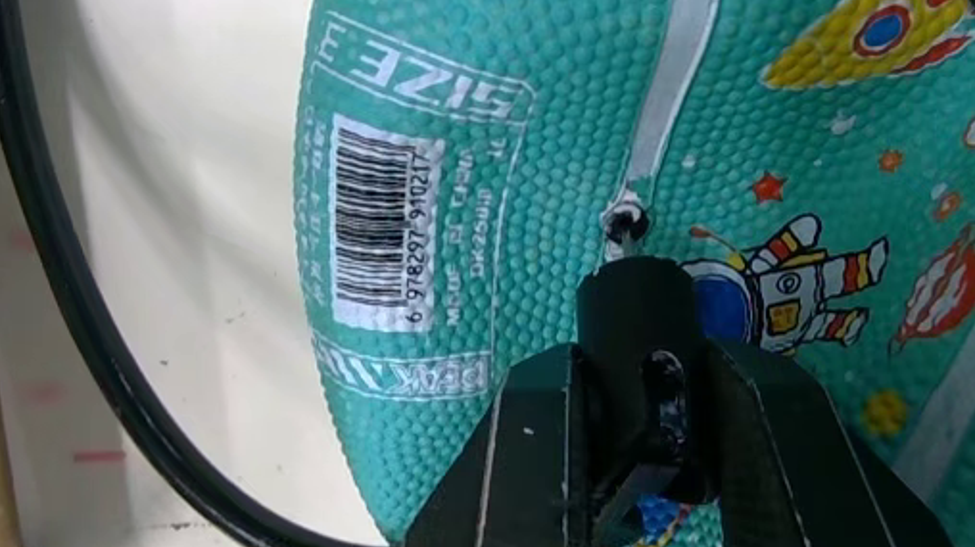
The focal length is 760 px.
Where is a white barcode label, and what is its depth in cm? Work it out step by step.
Pixel: (386, 173)
Endpoints: (374, 331), (388, 133)
Size in the image = sqrt((388 - 374)^2 + (331 - 133)^2) = 198 px
Physical size ≈ 2.7 cm
Distance from the camera = focal length * physical size / size in the image = 760 * 2.7 / 198 = 10.4 cm
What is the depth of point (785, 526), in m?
0.067
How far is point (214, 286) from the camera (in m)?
0.177
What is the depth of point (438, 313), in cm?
10.4
